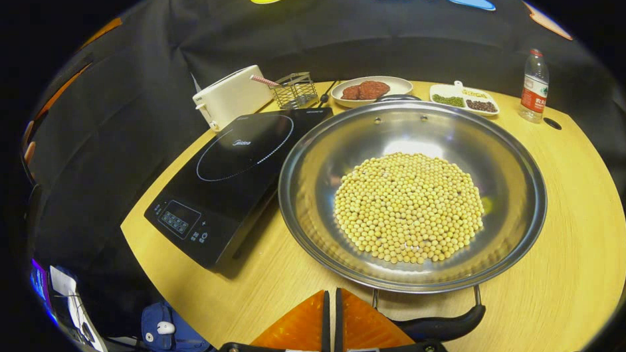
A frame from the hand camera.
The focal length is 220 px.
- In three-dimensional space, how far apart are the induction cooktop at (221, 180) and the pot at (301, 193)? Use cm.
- 15 cm
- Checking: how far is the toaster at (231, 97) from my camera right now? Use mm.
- 541 mm
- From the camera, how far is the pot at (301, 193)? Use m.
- 0.23 m
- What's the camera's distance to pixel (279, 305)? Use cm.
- 19 cm
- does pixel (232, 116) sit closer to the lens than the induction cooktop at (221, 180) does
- No
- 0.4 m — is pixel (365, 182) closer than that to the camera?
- Yes
